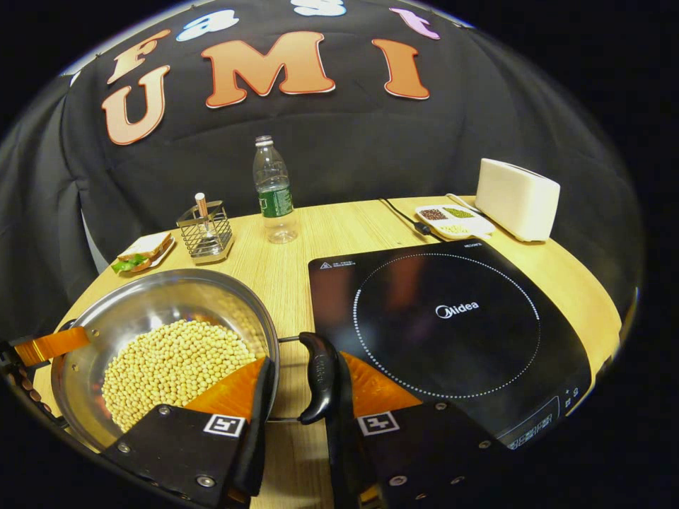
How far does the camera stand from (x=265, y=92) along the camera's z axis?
1.368 ft

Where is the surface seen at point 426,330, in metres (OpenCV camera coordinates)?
(0.074, 0.068, 0.166)

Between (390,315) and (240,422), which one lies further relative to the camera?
(390,315)

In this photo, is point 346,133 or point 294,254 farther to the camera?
point 346,133

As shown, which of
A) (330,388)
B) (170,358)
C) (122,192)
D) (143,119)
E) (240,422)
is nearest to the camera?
(240,422)

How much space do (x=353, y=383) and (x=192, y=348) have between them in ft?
0.60

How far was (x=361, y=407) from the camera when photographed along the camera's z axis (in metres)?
0.08

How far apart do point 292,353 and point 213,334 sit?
8.9 cm

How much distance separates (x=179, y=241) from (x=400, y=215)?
1.762 ft

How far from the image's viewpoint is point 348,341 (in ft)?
0.54

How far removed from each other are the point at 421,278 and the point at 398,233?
21.1 centimetres

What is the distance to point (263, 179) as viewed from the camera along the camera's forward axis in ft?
1.13

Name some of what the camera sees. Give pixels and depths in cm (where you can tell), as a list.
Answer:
- black induction cooktop (446,311): 18.1 cm
- plastic bottle (273,191): 35.5 cm
- small divided dish (453,219): 43.3 cm
- white toaster (517,198)
- pot (163,300): 20.2 cm

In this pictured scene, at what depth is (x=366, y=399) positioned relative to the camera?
84mm

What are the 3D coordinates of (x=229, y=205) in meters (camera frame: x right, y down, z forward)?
(-0.311, -0.165, 0.581)

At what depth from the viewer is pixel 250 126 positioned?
0.47 meters

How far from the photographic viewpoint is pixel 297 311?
0.26 m

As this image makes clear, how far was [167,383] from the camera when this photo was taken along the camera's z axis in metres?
0.14
